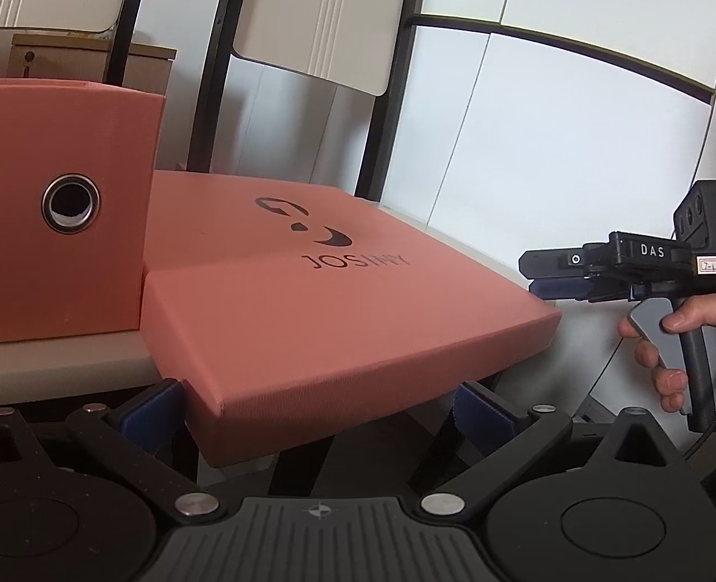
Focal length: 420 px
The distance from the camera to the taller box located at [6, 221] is 12 centimetres.
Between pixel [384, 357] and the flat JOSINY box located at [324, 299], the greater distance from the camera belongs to the flat JOSINY box located at [324, 299].
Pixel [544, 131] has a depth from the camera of 49 centimetres.
